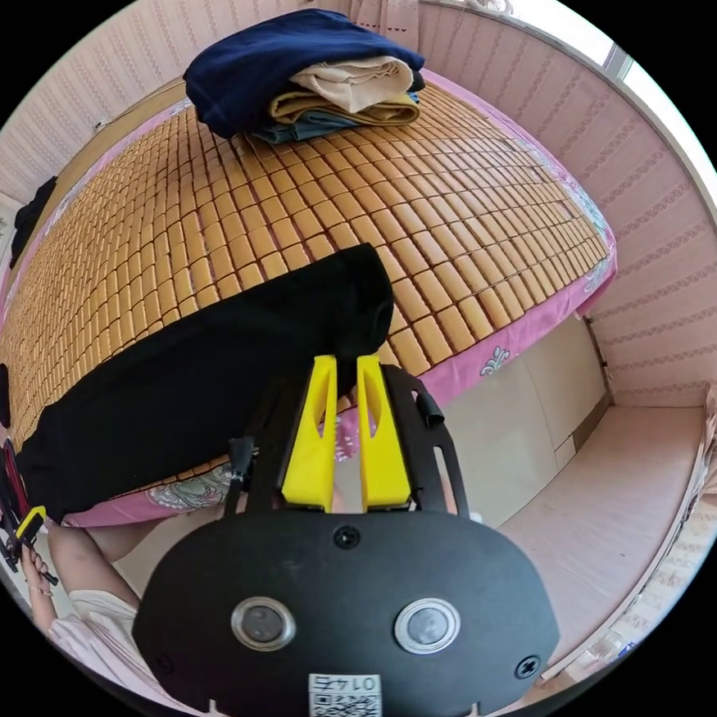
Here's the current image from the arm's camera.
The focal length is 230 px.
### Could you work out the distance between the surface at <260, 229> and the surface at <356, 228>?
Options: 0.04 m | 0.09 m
0.09 m

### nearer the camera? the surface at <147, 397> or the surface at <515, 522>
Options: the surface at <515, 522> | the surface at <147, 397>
the surface at <147, 397>

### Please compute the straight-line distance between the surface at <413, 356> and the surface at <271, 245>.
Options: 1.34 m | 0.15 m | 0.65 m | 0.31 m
0.15 m

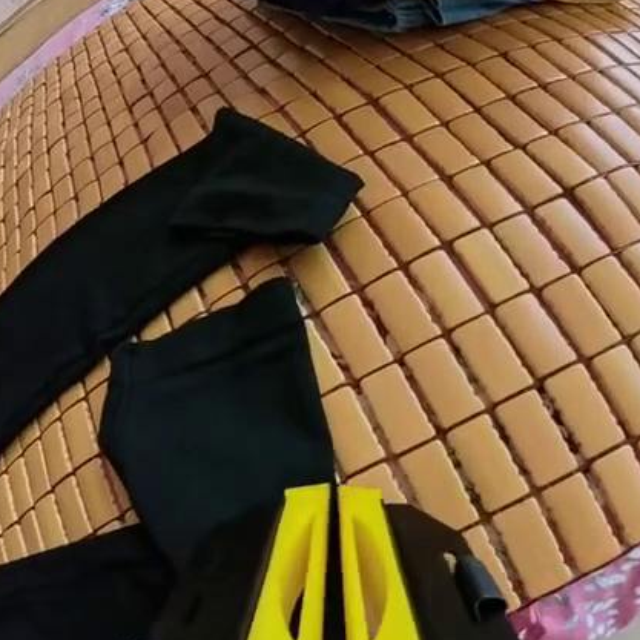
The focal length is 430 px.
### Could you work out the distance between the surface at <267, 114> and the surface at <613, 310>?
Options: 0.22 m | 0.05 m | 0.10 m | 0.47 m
0.22 m

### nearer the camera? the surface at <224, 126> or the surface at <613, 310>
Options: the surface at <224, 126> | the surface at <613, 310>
the surface at <613, 310>

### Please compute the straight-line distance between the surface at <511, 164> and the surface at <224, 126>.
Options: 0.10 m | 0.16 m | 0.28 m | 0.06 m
0.16 m

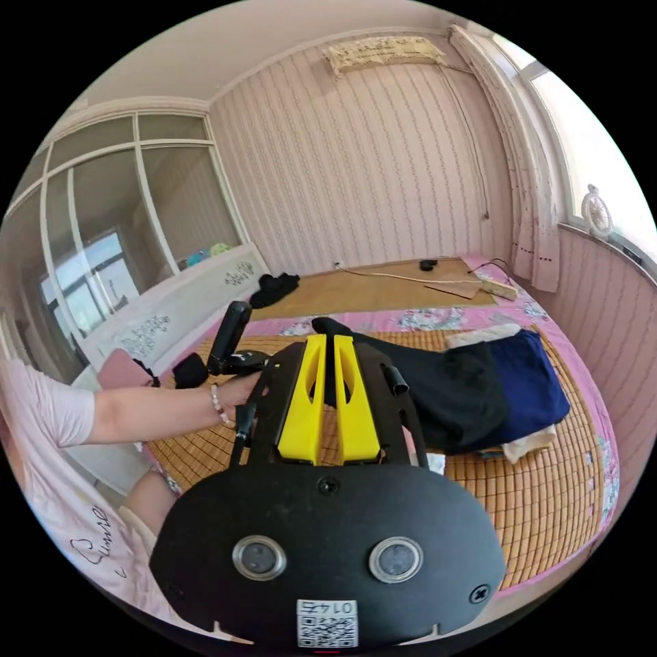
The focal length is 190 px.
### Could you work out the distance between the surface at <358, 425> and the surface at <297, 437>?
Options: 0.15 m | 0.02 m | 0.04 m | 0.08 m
0.02 m

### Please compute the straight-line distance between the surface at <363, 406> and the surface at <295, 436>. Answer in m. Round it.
0.03 m

